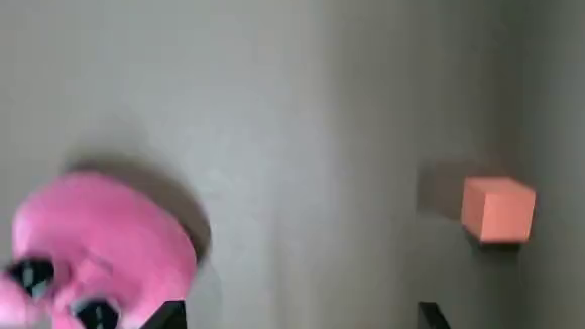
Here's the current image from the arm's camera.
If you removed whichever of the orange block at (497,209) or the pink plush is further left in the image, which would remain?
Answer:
The orange block.
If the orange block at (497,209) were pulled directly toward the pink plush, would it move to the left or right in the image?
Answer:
Left.
